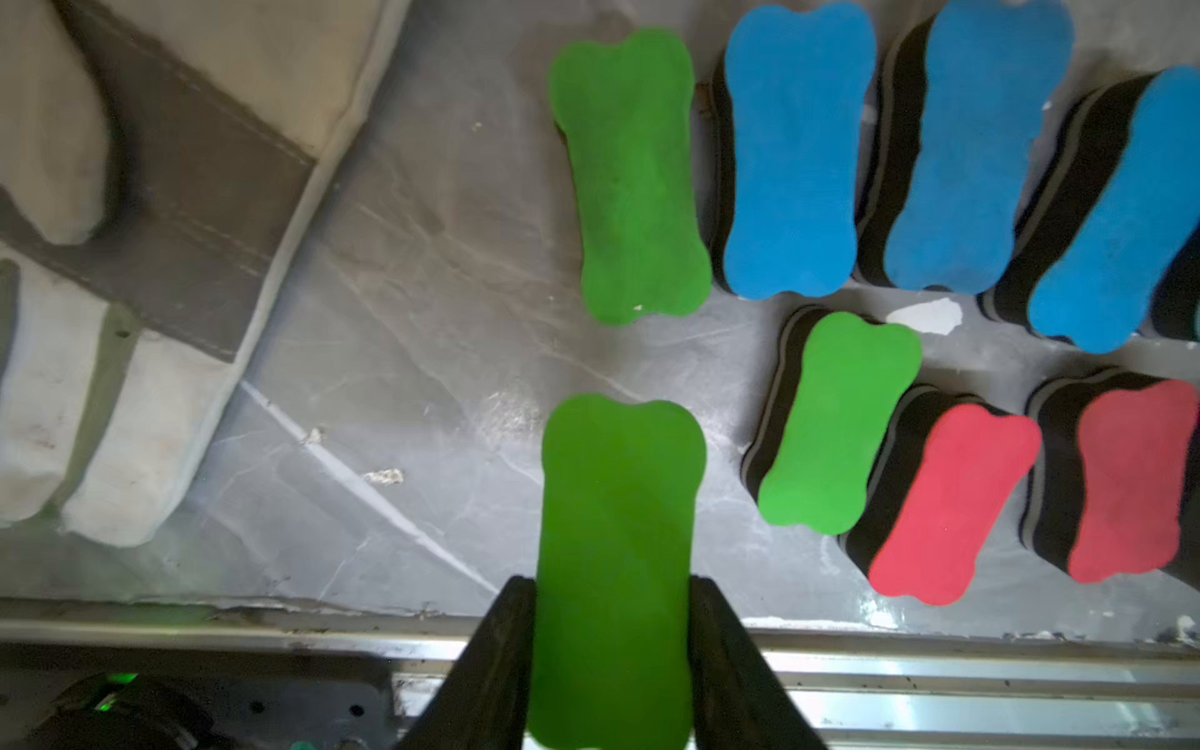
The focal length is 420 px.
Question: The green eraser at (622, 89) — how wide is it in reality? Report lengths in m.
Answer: The breadth of the green eraser at (622, 89) is about 0.032 metres.

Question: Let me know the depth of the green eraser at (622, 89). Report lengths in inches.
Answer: Along the camera's viewing axis, the green eraser at (622, 89) is 4.4 inches out.

